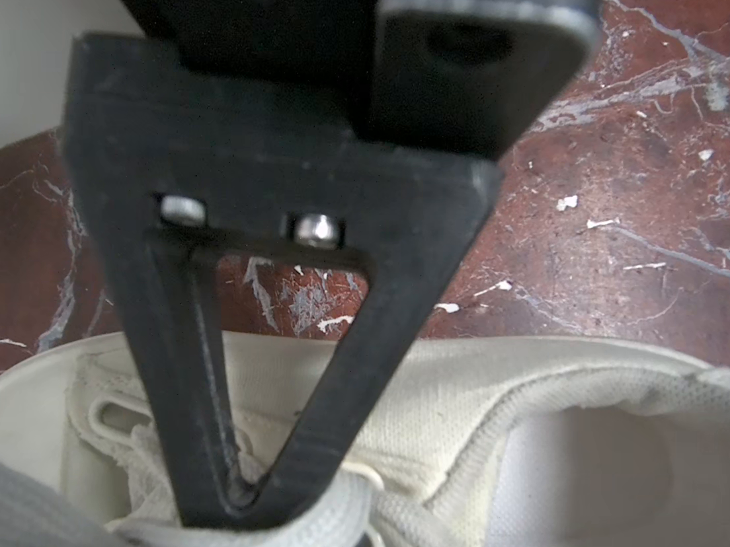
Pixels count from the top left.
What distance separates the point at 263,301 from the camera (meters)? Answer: 0.182 m
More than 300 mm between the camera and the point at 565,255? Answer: no
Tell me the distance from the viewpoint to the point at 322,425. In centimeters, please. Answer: 7.5 cm
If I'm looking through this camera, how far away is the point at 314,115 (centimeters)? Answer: 6.5 cm
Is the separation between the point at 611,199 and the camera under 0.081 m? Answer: no
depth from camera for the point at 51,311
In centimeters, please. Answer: 18.2 cm
